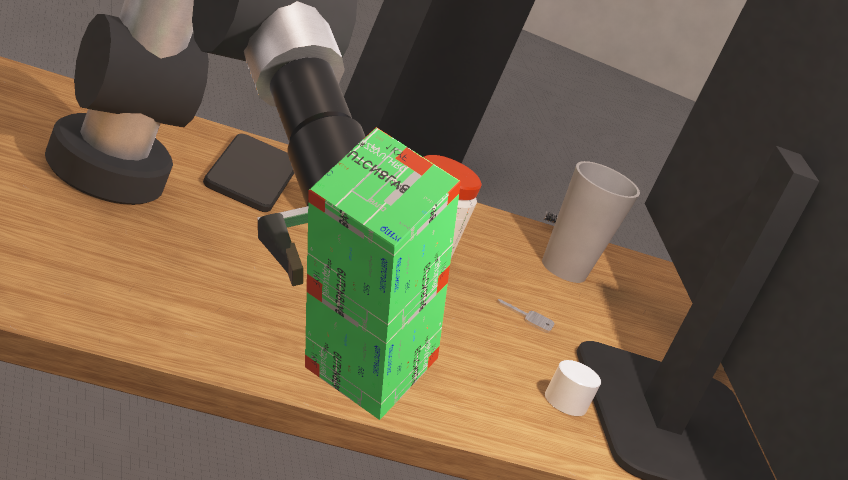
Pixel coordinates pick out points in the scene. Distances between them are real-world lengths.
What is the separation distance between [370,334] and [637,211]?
2.831 m

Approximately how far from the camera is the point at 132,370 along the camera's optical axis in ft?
4.666

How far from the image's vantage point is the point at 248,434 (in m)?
2.571

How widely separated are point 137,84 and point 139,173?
85 mm

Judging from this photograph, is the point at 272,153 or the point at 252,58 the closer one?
the point at 252,58

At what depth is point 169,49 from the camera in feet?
5.271

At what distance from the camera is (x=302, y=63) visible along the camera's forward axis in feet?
4.225

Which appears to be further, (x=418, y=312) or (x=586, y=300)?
(x=586, y=300)

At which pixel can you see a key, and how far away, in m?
(532,318), 1.770 m

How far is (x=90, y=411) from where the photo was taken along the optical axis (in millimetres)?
2466

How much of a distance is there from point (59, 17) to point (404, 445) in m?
2.341

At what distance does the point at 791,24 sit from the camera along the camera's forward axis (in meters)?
1.706

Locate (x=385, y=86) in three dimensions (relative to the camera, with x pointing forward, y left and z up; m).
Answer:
(3.562, 0.075, 0.298)

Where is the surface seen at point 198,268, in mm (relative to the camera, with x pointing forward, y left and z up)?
(1595, 196, -25)

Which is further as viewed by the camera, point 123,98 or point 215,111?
point 215,111

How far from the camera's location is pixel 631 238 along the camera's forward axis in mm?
3821

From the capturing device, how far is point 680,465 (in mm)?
1607

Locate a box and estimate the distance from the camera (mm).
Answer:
(378, 270), 1132 mm

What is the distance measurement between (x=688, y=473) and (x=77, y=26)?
2321 millimetres
